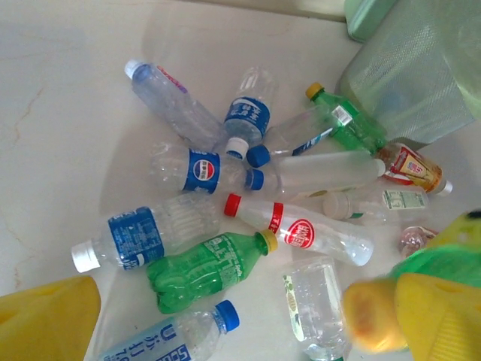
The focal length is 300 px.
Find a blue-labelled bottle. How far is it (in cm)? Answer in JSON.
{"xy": [248, 116], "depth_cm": 41.7}
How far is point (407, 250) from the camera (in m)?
0.450
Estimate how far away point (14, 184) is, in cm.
35.5
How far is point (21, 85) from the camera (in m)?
0.408
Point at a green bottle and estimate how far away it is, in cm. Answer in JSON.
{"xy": [192, 274], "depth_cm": 31.9}
